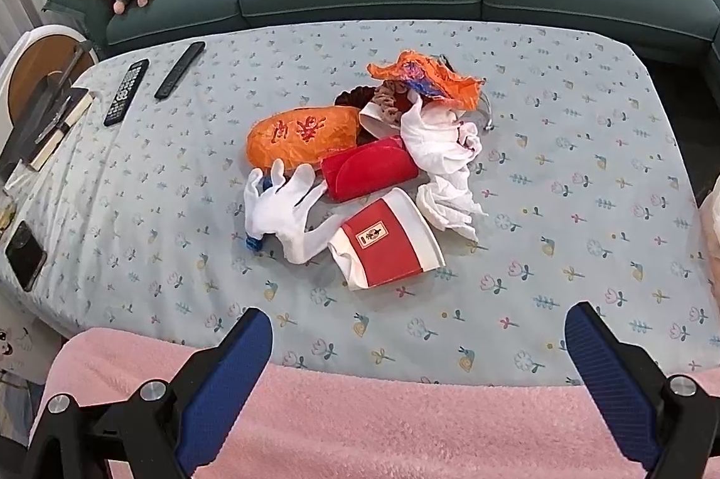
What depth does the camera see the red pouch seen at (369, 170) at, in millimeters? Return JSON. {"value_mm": 398}
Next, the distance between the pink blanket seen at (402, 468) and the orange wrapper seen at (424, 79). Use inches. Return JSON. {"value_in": 14.8}
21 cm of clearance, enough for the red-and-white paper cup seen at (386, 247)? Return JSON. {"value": true}
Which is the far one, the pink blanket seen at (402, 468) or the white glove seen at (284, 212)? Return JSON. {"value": "white glove"}
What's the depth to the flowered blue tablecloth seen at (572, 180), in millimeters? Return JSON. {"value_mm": 402}
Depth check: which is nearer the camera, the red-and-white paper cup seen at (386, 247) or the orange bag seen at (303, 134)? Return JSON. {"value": "red-and-white paper cup"}
